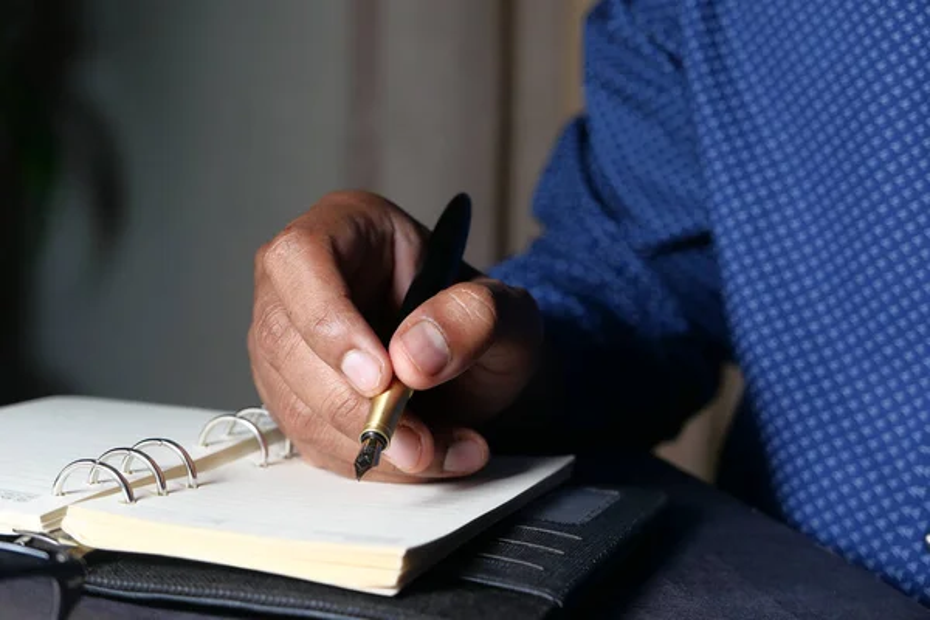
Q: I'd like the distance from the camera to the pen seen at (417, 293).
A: 562 millimetres
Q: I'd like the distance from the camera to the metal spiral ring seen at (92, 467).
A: 496 millimetres
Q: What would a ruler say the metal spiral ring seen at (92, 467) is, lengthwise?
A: 21 millimetres
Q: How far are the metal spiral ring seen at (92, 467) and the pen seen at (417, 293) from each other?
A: 132 millimetres
